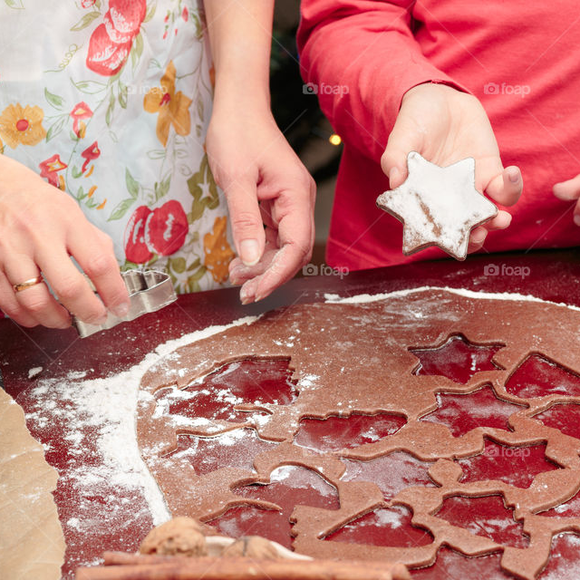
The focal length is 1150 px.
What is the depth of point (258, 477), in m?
0.635
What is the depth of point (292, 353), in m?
0.752
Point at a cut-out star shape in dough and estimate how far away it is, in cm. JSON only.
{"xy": [438, 206], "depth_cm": 70.3}
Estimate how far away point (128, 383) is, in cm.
72.5
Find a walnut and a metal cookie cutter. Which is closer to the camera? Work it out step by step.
Walnut: at (176, 538), depth ≈ 49.7 cm
Metal cookie cutter: at (140, 299), depth ≈ 71.7 cm
Comparison: 49.7 < 71.7
Answer: walnut
